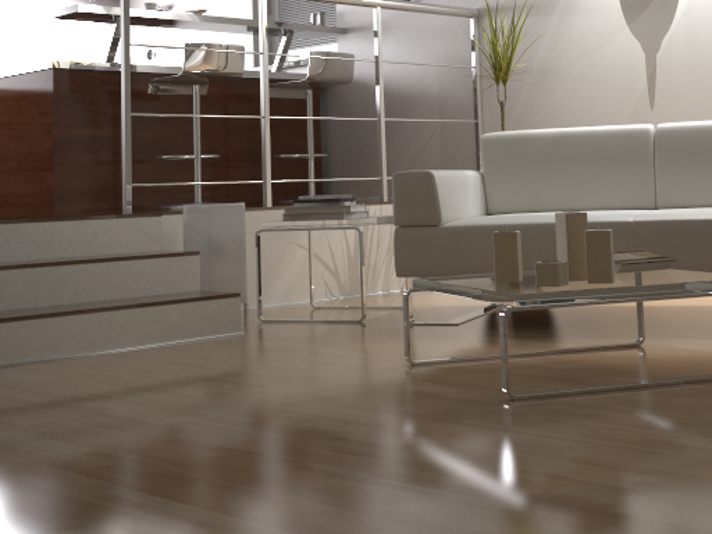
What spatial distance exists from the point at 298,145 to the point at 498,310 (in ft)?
8.79

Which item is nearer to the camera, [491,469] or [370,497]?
[370,497]

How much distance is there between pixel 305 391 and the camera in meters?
3.27

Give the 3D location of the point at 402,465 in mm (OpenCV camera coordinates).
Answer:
(88, 362, 2381)

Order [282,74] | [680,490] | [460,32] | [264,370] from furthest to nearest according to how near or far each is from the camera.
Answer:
1. [282,74]
2. [460,32]
3. [264,370]
4. [680,490]

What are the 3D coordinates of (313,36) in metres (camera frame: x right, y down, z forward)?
(-0.27, -1.44, 7.54)

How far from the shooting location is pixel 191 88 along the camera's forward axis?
6.62m

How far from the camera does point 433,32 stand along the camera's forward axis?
6.92 metres

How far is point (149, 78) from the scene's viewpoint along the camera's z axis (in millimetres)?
6703

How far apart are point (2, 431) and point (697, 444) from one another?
1.53 m

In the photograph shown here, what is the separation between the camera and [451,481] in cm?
224

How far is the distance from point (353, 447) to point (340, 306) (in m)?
2.92

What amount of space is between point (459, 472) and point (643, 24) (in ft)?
13.4

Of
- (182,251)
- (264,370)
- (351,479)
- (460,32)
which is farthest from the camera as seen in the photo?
(460,32)

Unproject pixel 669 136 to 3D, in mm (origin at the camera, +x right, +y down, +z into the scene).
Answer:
(1251, -514, 4818)

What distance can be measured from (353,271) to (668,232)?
2144 millimetres

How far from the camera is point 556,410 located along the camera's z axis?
2860mm

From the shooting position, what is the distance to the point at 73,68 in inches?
265

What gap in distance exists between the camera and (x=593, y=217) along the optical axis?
4350 mm

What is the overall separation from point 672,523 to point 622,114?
4.35 m

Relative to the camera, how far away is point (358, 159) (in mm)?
7455

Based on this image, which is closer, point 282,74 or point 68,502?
point 68,502

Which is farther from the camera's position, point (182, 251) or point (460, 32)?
point (460, 32)
